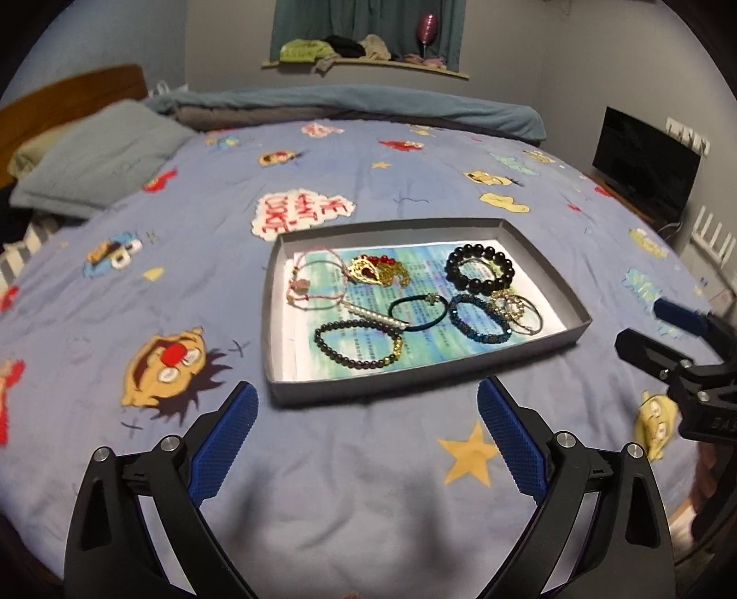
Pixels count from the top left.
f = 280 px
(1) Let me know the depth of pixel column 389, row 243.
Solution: 13.3 in
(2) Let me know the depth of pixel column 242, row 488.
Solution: 5.6 in
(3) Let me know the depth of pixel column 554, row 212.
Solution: 18.3 in
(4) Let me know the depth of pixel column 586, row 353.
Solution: 8.8 in
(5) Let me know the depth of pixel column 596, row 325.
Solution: 9.9 in
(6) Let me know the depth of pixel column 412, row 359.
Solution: 9.0 in
